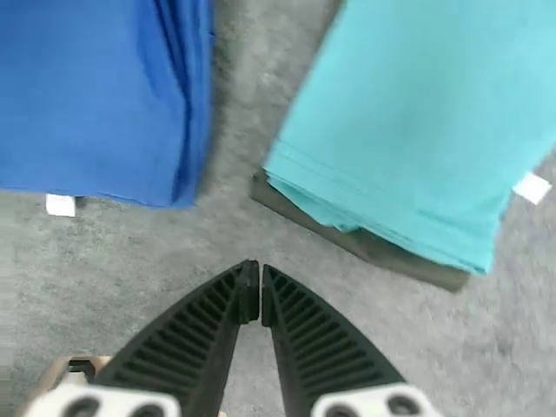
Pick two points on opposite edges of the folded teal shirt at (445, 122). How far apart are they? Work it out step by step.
True span ≈ 13.6 cm
Edge pixels: (317, 57), (534, 167)
Apparent span = sqrt((534 - 317)^2 + (167 - 57)^2) = 243 px
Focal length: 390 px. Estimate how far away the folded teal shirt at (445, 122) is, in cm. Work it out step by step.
Depth = focal length * true span / apparent span = 390 * 13.6 / 243 = 21.8 cm
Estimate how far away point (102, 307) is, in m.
0.256
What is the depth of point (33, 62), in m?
0.215
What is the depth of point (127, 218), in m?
0.252
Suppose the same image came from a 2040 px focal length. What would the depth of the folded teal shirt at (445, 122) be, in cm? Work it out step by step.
Depth = focal length * true span / apparent span = 2040 * 13.6 / 243 = 114.2 cm
